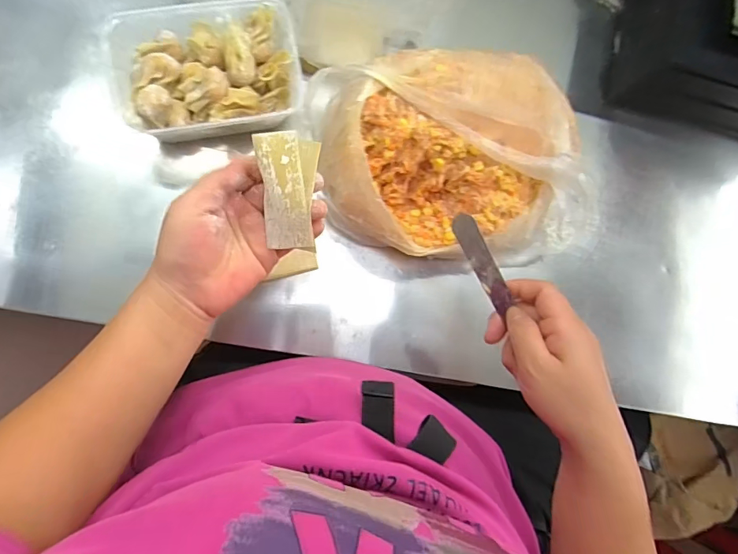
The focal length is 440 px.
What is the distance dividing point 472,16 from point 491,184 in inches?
19.18

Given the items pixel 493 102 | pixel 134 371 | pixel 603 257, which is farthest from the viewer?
pixel 603 257

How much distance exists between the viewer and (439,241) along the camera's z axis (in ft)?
1.380

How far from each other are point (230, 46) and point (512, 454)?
50.0 centimetres

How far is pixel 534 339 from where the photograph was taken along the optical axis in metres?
0.321

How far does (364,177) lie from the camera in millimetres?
383

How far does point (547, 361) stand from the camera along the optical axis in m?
0.310

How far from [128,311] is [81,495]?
11.4cm

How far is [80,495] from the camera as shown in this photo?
0.861ft

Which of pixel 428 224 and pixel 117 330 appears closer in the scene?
pixel 117 330

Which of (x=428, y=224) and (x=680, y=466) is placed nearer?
(x=428, y=224)

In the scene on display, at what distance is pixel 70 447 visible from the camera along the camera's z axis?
0.261 m

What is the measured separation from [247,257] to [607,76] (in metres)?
0.458

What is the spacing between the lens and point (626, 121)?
1.710ft

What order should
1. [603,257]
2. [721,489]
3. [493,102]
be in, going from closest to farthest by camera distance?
[493,102] < [603,257] < [721,489]

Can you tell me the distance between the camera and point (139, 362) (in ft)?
0.940

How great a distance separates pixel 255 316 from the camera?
25.28 inches

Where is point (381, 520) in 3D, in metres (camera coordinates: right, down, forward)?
(0.005, 0.112, 0.206)

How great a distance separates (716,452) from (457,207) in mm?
1090

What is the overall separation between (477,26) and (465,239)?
54.1cm

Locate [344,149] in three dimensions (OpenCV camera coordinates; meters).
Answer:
(-0.022, -0.112, 0.390)

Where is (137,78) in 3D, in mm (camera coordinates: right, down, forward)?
(-206, -177, 386)

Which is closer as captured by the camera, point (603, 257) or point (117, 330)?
point (117, 330)
